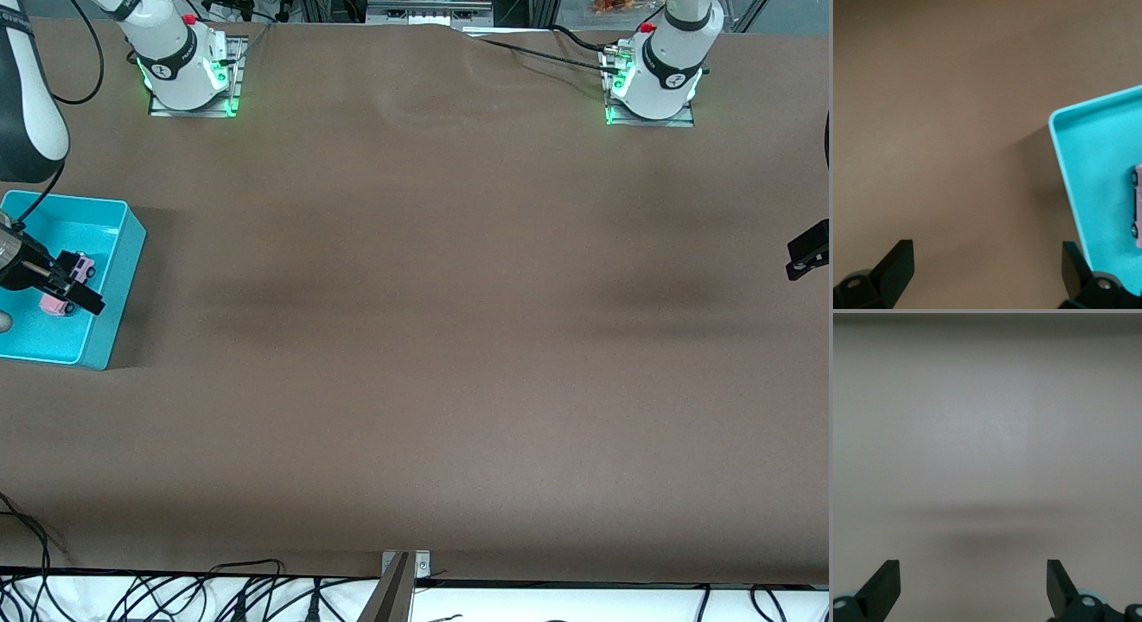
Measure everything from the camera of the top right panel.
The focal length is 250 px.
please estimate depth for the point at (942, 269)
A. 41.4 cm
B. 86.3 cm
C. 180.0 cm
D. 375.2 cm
A
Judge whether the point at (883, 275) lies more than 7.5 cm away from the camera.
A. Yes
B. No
A
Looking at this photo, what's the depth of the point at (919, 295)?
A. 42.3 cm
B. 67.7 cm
A
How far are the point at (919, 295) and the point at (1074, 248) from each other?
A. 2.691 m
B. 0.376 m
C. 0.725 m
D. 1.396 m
B
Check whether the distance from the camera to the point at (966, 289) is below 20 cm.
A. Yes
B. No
B
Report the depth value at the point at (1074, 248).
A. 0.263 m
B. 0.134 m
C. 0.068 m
B
